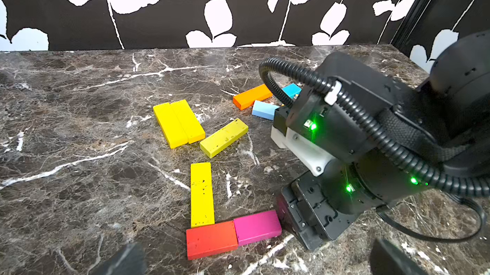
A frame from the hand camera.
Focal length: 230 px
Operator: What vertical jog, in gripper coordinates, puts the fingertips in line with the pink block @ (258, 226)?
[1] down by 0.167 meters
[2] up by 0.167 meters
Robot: 1
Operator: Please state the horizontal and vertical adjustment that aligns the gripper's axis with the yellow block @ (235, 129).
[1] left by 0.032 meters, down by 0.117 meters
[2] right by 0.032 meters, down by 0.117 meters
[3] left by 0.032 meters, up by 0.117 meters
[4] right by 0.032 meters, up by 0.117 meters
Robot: 1
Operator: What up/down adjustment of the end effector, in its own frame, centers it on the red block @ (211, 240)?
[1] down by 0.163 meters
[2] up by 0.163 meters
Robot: 1
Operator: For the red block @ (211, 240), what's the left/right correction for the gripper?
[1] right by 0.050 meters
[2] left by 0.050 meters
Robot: 2
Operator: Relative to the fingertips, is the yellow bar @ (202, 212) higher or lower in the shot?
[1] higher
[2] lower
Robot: 1
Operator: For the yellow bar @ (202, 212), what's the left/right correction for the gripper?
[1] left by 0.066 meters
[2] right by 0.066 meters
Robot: 1
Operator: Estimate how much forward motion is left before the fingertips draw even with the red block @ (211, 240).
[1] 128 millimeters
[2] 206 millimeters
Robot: 1
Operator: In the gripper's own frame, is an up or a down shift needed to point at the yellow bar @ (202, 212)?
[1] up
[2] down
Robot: 2
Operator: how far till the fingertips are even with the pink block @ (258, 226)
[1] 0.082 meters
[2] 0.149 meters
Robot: 2
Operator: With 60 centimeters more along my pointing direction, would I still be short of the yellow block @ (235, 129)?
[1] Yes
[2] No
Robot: 2
